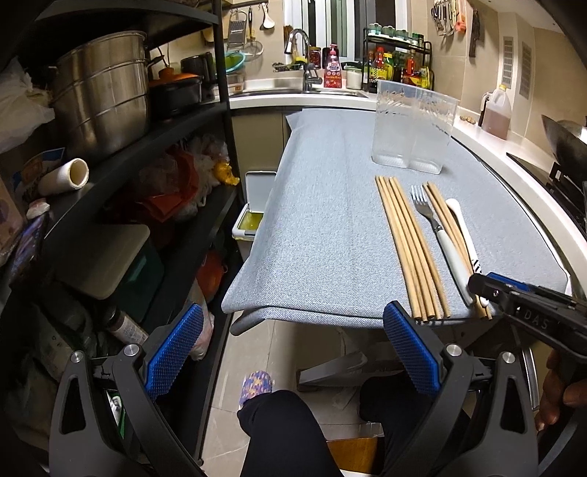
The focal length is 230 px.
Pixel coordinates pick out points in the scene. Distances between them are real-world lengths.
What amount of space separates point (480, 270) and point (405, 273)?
9.4cm

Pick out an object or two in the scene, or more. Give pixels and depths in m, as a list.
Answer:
- utensils (422, 239): 0.223 m
- sink (305, 88): 1.064 m
- black shelf rack (167, 125): 0.506 m

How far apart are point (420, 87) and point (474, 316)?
1338 mm

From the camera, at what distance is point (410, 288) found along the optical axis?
0.177 m

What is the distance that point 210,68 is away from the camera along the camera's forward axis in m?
0.727

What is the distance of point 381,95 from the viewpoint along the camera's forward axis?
0.297 m

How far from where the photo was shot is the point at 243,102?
768mm

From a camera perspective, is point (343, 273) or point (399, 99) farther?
point (399, 99)

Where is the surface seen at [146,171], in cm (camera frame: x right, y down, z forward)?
(-44.7, -20.2, 55.5)

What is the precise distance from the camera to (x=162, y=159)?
58.8cm

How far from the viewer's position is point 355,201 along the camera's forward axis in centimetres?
28.1

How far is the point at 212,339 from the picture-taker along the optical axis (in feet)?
2.640

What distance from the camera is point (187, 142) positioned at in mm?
835

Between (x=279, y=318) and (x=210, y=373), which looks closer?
(x=279, y=318)

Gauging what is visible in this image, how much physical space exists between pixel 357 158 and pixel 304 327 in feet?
2.643

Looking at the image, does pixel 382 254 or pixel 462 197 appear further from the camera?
pixel 462 197

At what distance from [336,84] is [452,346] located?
4.591 feet

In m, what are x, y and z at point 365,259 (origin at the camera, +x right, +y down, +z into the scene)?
(0.068, 0.020, 0.208)
